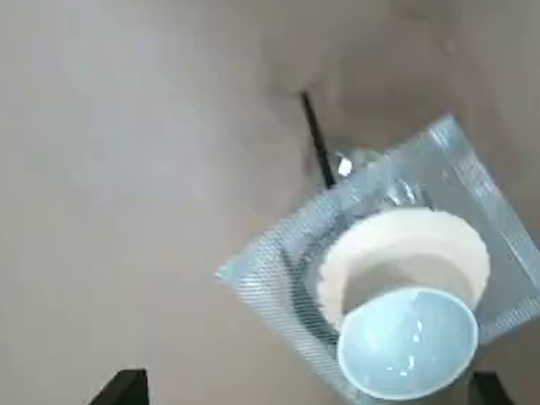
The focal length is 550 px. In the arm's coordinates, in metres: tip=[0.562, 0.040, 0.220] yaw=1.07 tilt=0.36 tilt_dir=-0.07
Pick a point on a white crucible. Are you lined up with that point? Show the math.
White crucible: at (405, 336)
Spot straight below the gripper: (291, 221)
Gap right in the picture ≈ 0.049 m
Gap up in the picture ≈ -0.052 m
Picture right, in the arm's axes = (cos(yaw), sin(yaw)) = (cos(1.07), sin(1.07)) = (0.480, 0.877)
Picture up, in the arm's axes = (-sin(yaw), cos(yaw)) = (-0.877, 0.480)
Move = gap right × picture right + gap up × picture up = 0.049 × (0.480, 0.877) + (-0.052) × (-0.877, 0.480) = (0.069, 0.018) m
New position = tip + move = (0.562, 0.040) + (0.069, 0.018) = (0.631, 0.058) m
Distance to move = √(0.069² + 0.018²) = 0.071 m
Lined up (within 0.02 m)? 0.071 ≥ 0.02, so no
